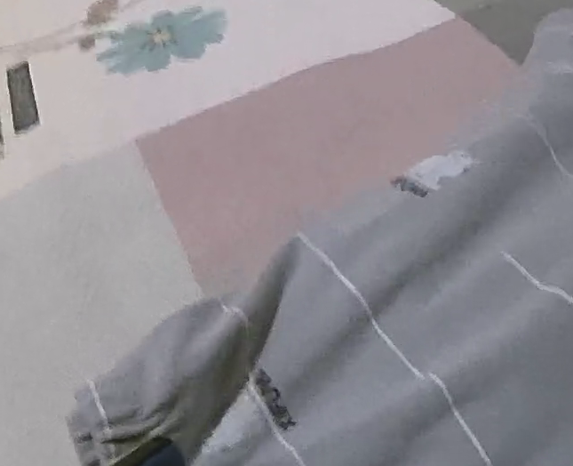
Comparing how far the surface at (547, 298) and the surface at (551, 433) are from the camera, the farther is the surface at (547, 298).
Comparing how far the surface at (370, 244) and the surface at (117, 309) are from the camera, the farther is the surface at (117, 309).
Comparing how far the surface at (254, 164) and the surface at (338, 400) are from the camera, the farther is the surface at (254, 164).
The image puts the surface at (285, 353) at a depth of 17 cm.
